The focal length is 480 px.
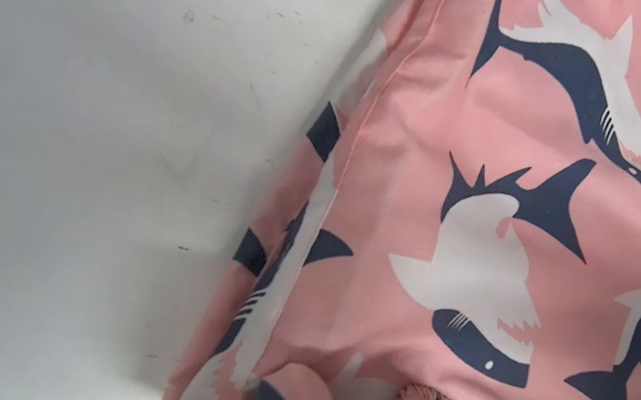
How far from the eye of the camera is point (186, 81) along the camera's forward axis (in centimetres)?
17.5

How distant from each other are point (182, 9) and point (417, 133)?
8.9cm

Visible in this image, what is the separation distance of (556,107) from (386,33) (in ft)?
0.27

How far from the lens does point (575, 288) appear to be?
0.668 ft

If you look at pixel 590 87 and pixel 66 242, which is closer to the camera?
pixel 66 242

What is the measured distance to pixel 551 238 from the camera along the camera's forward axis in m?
0.20

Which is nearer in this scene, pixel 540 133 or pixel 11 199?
pixel 11 199

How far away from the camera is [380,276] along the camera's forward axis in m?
0.17

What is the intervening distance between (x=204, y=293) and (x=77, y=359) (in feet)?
0.13

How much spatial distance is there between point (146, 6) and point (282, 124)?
0.177 ft

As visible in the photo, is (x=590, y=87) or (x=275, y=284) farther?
(x=590, y=87)

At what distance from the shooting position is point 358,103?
7.15 inches

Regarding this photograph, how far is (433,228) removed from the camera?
18.2 centimetres

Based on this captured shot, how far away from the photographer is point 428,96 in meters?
0.18

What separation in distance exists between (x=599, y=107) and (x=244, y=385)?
0.648 ft

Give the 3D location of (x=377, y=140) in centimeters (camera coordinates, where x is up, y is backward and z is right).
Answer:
(2.0, -17.5, 2.2)

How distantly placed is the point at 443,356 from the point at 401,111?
87 millimetres

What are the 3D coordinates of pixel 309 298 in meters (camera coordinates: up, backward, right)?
(-0.031, -0.158, -0.003)

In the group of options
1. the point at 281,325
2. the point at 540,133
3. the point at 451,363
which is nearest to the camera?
the point at 281,325

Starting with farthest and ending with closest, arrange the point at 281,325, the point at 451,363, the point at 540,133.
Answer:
the point at 540,133
the point at 451,363
the point at 281,325

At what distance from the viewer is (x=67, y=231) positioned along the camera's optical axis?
160mm

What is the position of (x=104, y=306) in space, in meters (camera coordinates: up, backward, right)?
(-0.032, -0.161, -0.066)

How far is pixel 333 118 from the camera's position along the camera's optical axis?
0.611 feet
